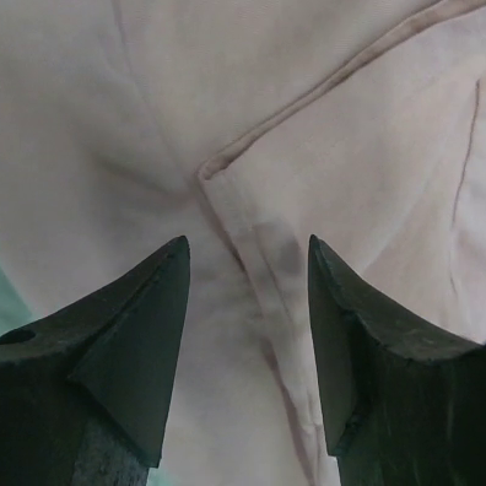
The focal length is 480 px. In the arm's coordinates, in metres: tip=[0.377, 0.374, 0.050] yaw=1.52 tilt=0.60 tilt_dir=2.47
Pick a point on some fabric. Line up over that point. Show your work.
Fabric: at (247, 75)
Where the gripper would land: (228, 223)
Error right in the image ≈ 0.008 m
Error up in the image ≈ 0.049 m
Image right, in the arm's axes = (cos(yaw), sin(yaw)) = (cos(1.52), sin(1.52)) = (0.051, 0.999)
Image up, in the arm's axes = (-sin(yaw), cos(yaw)) = (-0.999, 0.051)
Move = error right * image right + error up * image up = 0.008 * (0.051, 0.999) + 0.049 * (-0.999, 0.051) = (-0.049, 0.010) m
Target = tip + move = (0.377, 0.374) + (-0.049, 0.010) = (0.328, 0.384) m
Distance to move = sqrt((-0.049)^2 + 0.010^2) = 0.050 m
Lined up before the move (within 0.02 m)? 0.050 >= 0.02, so no
